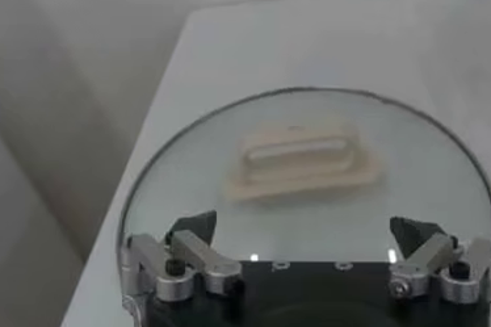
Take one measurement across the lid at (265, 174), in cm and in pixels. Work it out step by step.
Actual span ≈ 28.1 cm
Endpoints: (141, 174), (483, 174)
Span in pixels = 483 - 141 = 342 px
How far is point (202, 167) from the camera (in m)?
0.370
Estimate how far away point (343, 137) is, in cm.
30.5
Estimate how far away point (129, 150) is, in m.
0.783
